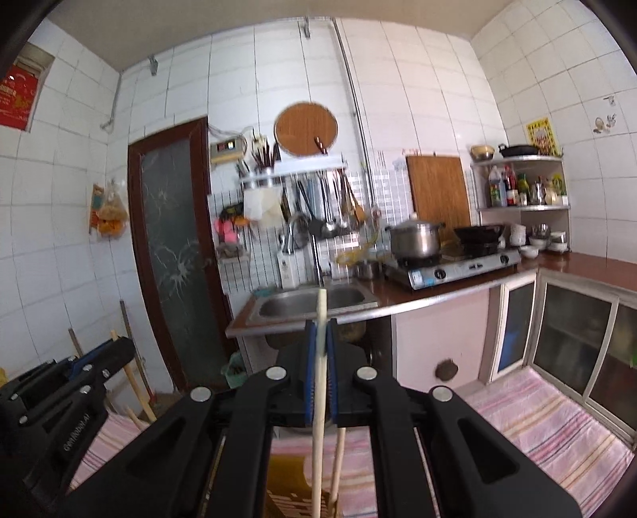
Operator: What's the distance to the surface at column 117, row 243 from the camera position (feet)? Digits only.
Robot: 4.2
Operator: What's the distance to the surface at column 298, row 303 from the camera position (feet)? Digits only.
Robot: 3.6
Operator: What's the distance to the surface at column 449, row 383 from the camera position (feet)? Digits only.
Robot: 3.4
